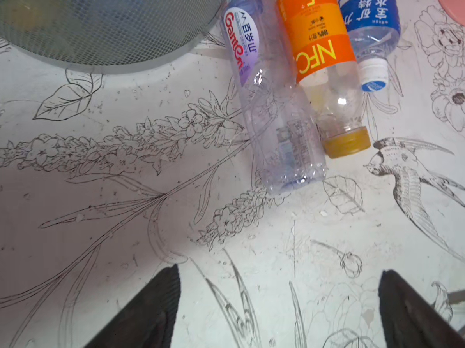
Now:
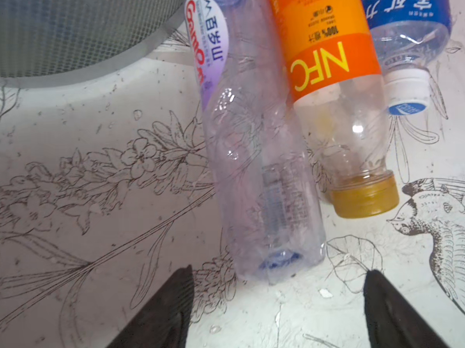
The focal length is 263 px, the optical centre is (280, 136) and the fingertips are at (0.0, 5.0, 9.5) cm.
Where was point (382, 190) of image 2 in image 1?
[358, 136]
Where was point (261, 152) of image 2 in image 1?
[275, 118]
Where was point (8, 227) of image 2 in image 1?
[106, 170]
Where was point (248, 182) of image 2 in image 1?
[268, 139]
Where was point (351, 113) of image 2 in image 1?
[336, 92]
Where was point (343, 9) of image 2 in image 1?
[330, 19]
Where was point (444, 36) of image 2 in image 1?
[395, 37]
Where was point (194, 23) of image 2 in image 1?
[233, 28]
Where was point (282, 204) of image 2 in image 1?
[291, 154]
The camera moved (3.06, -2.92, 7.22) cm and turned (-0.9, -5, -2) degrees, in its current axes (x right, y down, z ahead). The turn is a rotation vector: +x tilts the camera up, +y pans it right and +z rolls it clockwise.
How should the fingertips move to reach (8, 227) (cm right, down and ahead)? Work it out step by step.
Match in image 1: (106, 170)
Lens distortion: small
Without the rotation = (106, 170) rotated by (0.9, 5, 2) degrees = (137, 159)
Shift in x = 137 - 8 = 129 px
Pixels from centre = 137 - 280 = -143 px
Depth = (focal length * move right - pixels from centre * move ahead) / shift = (263 * 3.06 - (-143) * 7.22) / 129 = (804.78 - (-1032.46)) / 129 = 1837.24 / 129 = 14.2 cm
Right of the camera ≈ -14.8 cm
Down from the camera ≈ 4.7 cm
From the fingertips = (right, down, depth) - fingertips = (-14.8, 4.7, 14.2) - (0.0, 5.0, 9.5) = (-14.8, -0.3, 4.7) cm
Between the fingers? no
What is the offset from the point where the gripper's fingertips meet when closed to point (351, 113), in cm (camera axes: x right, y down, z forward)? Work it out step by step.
Match in image 1: (336, 92)
Lens distortion: small, but non-square pixels can throw off triangulation
Depth ≈ 15.2 cm
Right of the camera = (x - centre x) * depth / focal length = (351 - 280) * 15.2 / 263 = 4.1 cm
Down from the camera = (y - centre y) * depth / focal length = (113 - 136) * 15.2 / 263 = -1.3 cm
From the fingertips = (right, down, depth) - fingertips = (4.1, -1.3, 15.2) - (0.0, 5.0, 9.5) = (4.1, -6.3, 5.7) cm
Between the fingers? no
